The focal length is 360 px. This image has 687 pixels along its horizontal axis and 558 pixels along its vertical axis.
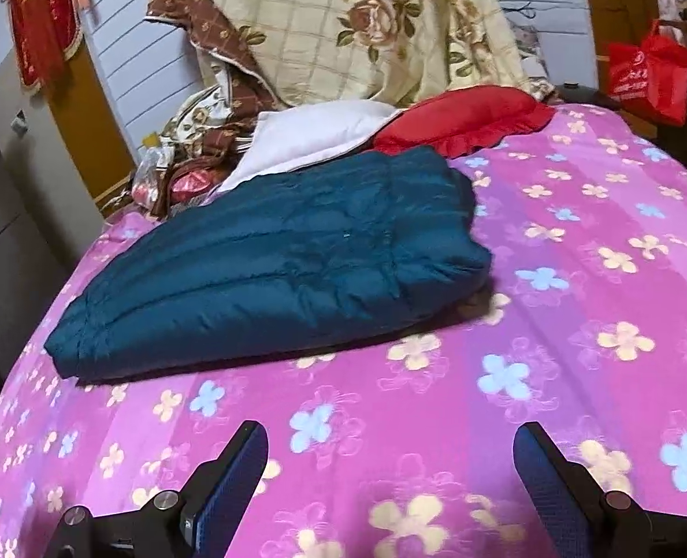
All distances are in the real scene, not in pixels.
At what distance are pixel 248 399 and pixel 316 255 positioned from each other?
134 mm

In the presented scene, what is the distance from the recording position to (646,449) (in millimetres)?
135

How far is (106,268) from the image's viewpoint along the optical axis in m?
0.46

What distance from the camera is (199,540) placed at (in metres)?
0.06

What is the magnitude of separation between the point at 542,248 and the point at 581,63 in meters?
1.12

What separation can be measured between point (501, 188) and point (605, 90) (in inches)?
39.45

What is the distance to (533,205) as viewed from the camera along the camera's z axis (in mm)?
381

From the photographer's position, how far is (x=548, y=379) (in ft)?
0.67

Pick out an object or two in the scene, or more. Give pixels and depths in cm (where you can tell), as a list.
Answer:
- red cushion (461, 118): 59.2 cm
- red bag (649, 71)
- bedspread (612, 279): 25.1 cm

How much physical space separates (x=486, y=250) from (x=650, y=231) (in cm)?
24.1

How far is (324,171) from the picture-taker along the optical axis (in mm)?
400

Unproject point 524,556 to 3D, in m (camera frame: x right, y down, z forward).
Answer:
(0.090, 0.139, 0.122)

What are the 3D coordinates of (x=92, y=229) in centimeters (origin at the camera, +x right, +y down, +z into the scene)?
(-127.8, -30.2, 147.3)

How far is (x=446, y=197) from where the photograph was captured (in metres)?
0.29

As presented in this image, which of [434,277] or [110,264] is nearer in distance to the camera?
[434,277]

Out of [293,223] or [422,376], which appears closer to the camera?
[422,376]

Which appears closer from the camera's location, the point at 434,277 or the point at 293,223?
the point at 434,277

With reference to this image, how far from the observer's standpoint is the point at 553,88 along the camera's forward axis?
2.571ft
